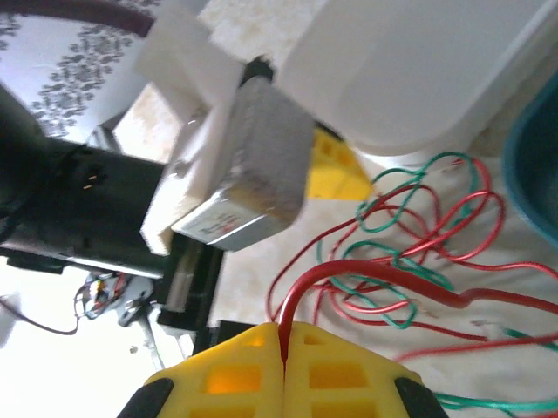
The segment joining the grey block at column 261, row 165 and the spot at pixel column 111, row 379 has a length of 16.0 inches.
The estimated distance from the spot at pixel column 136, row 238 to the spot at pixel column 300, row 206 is 3.5 inches.
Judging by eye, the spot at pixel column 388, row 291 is 9.7 inches from the camera.
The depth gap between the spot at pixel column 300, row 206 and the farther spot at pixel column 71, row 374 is 13.4 inches.
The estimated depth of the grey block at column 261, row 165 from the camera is 3.5 inches.
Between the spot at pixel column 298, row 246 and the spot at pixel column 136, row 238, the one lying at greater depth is the spot at pixel column 298, row 246.
